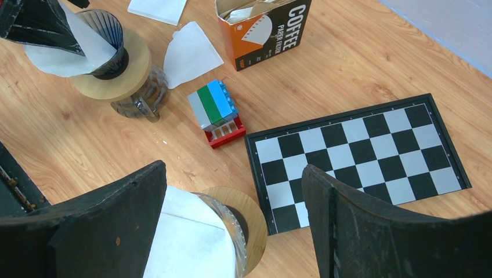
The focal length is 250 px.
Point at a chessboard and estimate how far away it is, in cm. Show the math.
Position in the image: (360, 157)
Edge pixels: (256, 185), (450, 139)
Apparent size = √((450 − 256)² + (185 − 139)²) = 199 px
Actual size ≈ 31.6 cm
Distance = focal length × actual size ÷ apparent size = 250 × 31.6 ÷ 199 = 39.7 cm
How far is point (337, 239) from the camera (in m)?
0.091
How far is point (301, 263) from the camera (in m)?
0.390
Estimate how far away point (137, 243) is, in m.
0.111
